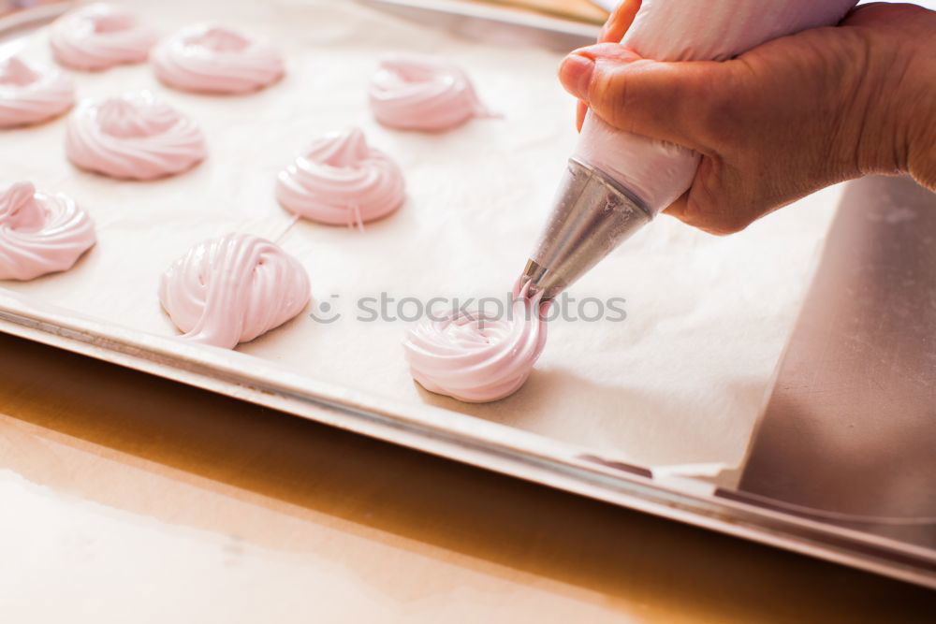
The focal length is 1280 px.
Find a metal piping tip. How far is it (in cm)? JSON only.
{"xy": [582, 229], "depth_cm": 41.4}
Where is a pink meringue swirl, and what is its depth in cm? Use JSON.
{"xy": [232, 290], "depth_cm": 45.4}
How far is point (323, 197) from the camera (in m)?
0.53
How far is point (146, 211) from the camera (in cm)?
52.9
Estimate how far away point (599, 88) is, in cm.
39.0
